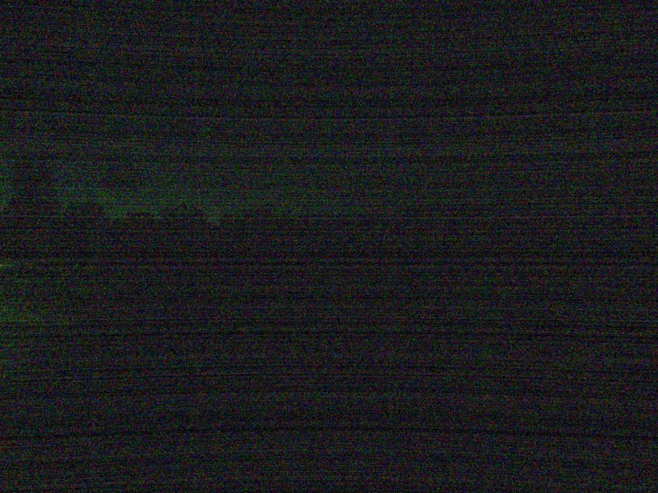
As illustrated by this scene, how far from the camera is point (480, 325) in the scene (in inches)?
359

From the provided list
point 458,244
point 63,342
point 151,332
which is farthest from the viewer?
point 458,244

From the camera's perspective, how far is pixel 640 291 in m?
15.0

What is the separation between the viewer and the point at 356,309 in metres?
11.9

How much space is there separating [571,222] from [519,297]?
42.1 metres

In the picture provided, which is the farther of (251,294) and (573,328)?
(251,294)

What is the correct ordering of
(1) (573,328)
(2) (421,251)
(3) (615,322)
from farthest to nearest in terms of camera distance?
1. (2) (421,251)
2. (3) (615,322)
3. (1) (573,328)

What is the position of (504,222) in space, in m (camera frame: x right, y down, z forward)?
(27.78, -3.72, 64.57)

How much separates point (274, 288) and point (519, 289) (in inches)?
432

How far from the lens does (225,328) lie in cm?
815

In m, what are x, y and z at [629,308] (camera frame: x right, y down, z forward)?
(8.48, 1.70, 11.50)

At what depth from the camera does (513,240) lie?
5099 cm

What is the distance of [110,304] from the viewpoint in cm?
1294

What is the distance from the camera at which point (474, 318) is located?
10.2 m

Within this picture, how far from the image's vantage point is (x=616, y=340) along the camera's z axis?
7.71 m

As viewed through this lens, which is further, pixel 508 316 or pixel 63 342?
pixel 508 316

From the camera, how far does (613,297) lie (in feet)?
44.3

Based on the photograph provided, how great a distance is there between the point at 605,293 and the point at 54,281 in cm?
3008

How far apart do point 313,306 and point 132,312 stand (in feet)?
17.3

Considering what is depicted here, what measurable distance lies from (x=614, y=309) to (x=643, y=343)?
446cm

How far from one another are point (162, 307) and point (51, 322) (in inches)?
119

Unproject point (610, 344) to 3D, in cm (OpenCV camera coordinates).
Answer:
(505, 169, 730)

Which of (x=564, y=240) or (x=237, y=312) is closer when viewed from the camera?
(x=237, y=312)
